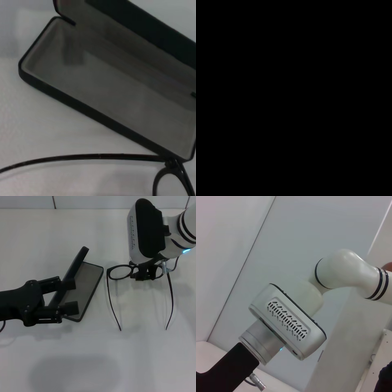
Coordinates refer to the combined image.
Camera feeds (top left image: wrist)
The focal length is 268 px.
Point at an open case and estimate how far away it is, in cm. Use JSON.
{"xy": [117, 102], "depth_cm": 25.4}
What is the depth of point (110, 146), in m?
0.245
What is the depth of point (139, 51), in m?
0.243
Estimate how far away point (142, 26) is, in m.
0.202
